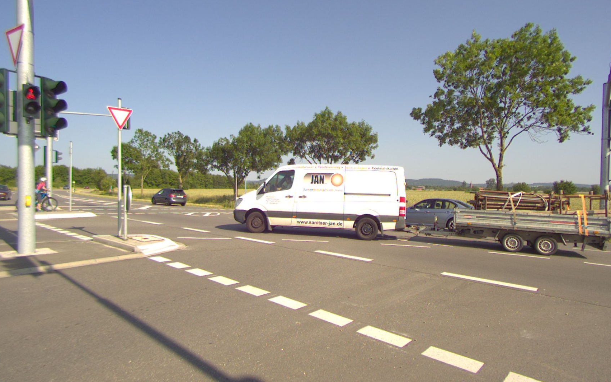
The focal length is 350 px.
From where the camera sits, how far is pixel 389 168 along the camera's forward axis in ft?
36.4

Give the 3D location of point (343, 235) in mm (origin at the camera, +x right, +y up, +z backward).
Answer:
(1219, -1372, -11294)

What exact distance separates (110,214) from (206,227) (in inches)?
270

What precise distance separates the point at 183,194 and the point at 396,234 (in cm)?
2313

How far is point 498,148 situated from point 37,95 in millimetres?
25498

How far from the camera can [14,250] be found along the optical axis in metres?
6.69

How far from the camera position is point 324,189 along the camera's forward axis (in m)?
11.4

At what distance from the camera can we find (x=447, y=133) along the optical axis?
92.8ft

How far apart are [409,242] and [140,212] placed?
13.9 m

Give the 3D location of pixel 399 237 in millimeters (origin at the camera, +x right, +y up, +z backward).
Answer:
(3050, -1439, -11554)

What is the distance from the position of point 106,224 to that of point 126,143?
219ft

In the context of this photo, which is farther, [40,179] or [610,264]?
[40,179]

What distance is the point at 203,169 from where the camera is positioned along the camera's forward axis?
167 feet

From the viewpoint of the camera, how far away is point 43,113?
6984mm

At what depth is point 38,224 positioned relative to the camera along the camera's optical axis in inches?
447

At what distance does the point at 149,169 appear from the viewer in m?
67.2

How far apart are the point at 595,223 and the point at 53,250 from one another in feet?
40.9

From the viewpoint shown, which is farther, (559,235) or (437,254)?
(559,235)

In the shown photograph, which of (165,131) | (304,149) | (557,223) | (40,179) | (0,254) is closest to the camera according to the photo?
(0,254)

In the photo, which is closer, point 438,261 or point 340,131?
point 438,261

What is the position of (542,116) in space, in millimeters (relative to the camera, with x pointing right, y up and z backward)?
(15468, 4676, -23511)

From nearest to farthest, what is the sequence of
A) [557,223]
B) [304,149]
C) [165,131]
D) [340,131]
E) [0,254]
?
[0,254] → [557,223] → [340,131] → [304,149] → [165,131]

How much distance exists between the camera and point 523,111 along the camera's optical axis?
73.9 feet
